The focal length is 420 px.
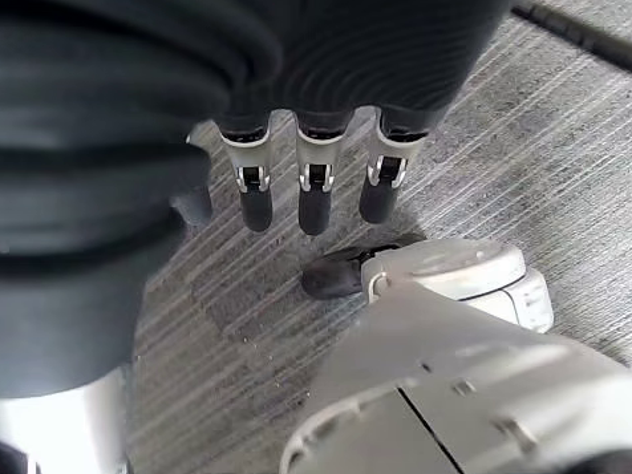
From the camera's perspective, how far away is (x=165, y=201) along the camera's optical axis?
6.1cm

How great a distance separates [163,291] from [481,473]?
570mm

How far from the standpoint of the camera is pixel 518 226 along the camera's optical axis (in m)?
0.55

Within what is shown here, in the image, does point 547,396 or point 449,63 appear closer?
point 449,63

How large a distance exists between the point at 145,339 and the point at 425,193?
1.553 feet

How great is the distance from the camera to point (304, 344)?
59.8 centimetres

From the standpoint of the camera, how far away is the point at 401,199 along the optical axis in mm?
569

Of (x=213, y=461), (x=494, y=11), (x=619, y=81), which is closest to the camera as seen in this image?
(x=494, y=11)

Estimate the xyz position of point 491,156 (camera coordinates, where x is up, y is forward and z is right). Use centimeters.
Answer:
(9.7, 54.9, 21.3)

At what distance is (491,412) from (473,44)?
0.417 ft

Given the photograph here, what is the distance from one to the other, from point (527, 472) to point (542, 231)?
0.48 m

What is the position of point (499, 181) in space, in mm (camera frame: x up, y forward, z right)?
(66, 551, 224)

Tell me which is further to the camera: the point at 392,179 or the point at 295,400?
the point at 295,400

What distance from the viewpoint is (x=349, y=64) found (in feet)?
0.27

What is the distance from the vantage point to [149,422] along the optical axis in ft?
2.14

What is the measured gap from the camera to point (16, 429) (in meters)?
0.06

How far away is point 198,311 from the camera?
2.026ft

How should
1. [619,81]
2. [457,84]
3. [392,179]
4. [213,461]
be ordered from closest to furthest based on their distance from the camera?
[457,84], [392,179], [619,81], [213,461]

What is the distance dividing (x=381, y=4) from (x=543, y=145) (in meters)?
0.54

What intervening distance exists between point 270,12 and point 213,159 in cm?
55.6

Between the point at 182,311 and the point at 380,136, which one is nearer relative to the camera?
the point at 380,136

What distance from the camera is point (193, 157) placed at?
64mm

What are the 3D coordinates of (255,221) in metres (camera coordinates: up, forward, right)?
(0.009, 0.229, -0.034)
